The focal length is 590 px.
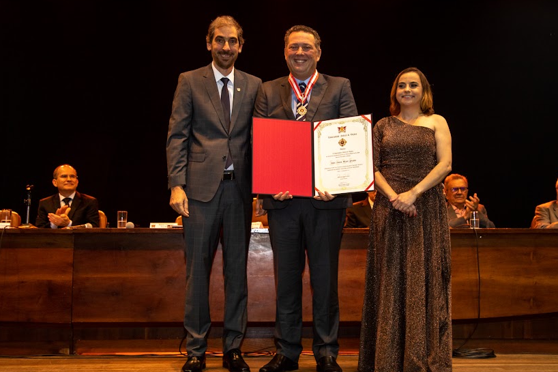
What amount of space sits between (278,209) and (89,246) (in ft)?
4.94

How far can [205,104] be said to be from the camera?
2.92m

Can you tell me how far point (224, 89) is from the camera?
9.78 ft

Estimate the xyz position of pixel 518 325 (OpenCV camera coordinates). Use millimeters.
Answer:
(1650, 964, 4058)

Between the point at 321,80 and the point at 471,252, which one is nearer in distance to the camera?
the point at 321,80

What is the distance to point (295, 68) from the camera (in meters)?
2.87

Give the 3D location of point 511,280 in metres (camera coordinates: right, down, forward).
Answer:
(1.53, 0.62, 3.86)

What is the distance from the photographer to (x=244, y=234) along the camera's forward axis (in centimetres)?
292

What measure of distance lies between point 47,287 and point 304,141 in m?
1.97

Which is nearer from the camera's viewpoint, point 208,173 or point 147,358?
point 208,173

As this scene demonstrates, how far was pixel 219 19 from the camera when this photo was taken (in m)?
2.89

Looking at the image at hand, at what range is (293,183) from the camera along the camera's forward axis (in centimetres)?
278

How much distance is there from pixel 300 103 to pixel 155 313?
66.7 inches

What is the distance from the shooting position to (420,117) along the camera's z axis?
291cm

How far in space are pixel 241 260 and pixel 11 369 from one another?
1414 mm

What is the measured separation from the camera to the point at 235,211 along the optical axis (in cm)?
289

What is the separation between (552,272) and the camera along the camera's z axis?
3874 mm

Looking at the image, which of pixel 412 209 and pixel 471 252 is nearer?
pixel 412 209

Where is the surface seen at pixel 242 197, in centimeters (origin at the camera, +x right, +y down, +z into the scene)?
(-18, 6, 290)

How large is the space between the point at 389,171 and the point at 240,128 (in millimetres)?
762

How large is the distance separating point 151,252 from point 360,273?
134 cm
